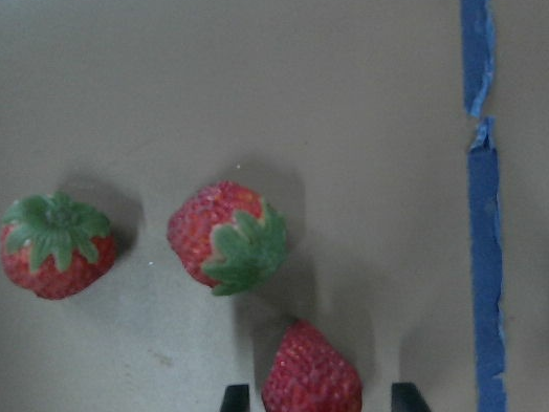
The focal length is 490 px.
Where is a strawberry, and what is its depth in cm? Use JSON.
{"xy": [57, 241], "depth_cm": 14.0}
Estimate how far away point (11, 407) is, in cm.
17.5
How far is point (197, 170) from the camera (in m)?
0.160
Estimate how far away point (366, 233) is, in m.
0.159
